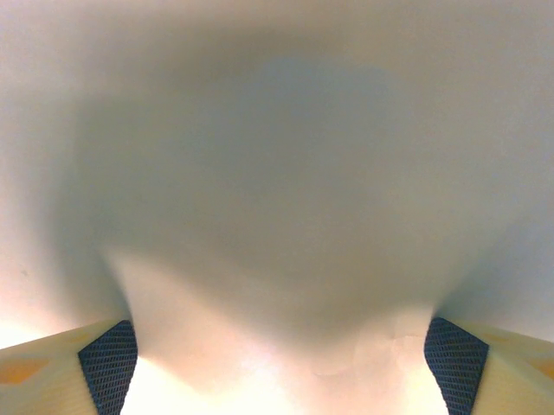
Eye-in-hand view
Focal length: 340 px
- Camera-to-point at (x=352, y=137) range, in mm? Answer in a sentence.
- The camera's distance to the point at (x=352, y=137) comes out to 75mm.
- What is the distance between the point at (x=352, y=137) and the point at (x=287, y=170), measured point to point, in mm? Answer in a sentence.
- Taking depth into account, the point at (x=352, y=137) and the point at (x=287, y=170) are 16mm apart.
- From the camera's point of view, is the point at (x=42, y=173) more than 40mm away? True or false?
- True.
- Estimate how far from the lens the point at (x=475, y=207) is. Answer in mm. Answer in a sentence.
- The camera is separated from the point at (x=475, y=207) by 80mm.
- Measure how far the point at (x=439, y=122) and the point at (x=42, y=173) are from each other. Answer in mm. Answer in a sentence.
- The segment joining the point at (x=439, y=122) and the point at (x=42, y=173) has a length of 92mm.
